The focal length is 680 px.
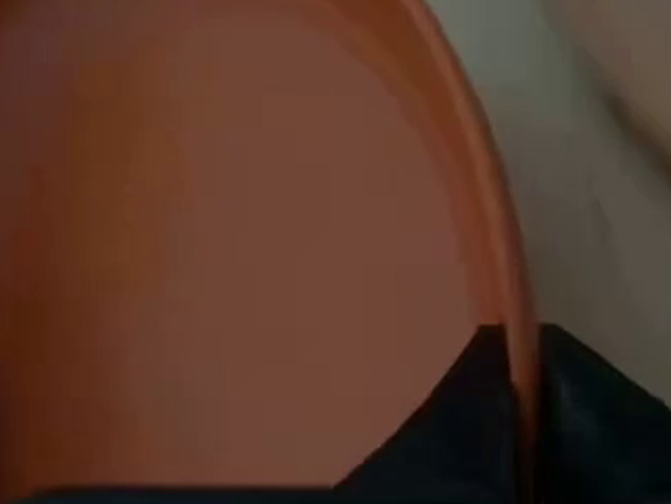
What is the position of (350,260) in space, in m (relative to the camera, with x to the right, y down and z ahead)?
(0.003, 0.002, 0.133)

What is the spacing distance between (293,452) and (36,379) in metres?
0.083

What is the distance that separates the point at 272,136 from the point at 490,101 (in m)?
0.047

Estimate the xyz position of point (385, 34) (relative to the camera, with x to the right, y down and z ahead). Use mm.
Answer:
(9, -40, 124)

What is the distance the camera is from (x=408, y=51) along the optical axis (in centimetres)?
11.6

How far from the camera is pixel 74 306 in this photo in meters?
0.186

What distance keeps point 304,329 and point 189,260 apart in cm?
3.8

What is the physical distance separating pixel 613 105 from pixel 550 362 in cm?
6.5

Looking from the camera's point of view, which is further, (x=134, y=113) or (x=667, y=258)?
(x=134, y=113)

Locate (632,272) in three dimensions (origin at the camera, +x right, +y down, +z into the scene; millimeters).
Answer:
(56, 4, 120)

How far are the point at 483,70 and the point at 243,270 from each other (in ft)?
0.222

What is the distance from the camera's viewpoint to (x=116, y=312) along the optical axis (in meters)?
0.178

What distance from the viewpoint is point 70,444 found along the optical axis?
17.9cm

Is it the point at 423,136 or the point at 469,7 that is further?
the point at 469,7

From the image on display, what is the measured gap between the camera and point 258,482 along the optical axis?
14.5 centimetres

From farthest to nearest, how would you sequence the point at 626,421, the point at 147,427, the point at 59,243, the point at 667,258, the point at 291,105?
the point at 59,243 > the point at 147,427 > the point at 291,105 > the point at 667,258 > the point at 626,421

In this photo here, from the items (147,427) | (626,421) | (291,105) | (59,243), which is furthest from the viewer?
(59,243)

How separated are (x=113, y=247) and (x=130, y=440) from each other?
47 mm

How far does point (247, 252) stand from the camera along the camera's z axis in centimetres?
15.3

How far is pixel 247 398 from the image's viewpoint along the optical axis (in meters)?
0.150

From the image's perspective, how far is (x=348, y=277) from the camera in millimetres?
133

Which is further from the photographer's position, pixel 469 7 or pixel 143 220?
pixel 143 220

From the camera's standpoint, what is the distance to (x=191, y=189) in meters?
0.165
